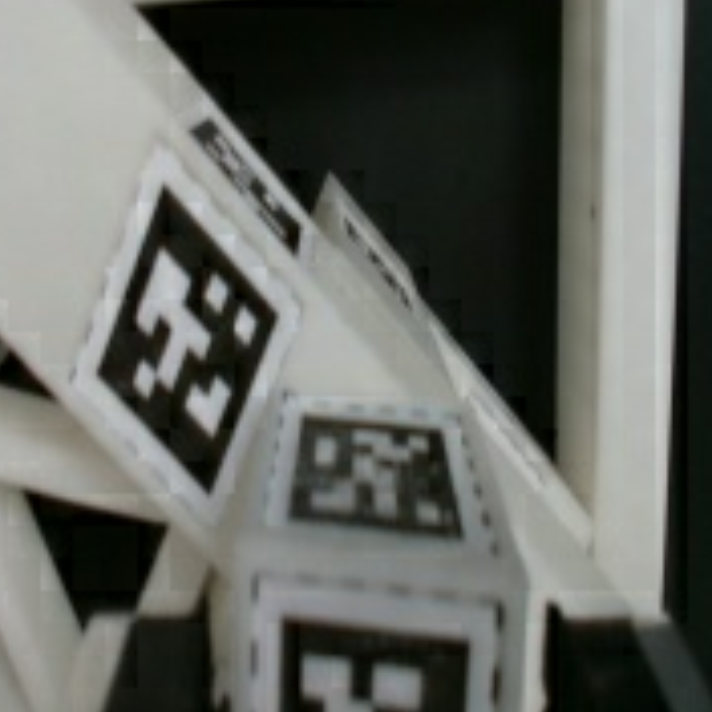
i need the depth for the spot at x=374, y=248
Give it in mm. 165
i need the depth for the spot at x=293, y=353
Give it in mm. 95
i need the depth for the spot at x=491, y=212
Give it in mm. 193
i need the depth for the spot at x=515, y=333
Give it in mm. 200
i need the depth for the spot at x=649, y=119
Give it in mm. 163
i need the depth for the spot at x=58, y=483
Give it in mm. 106
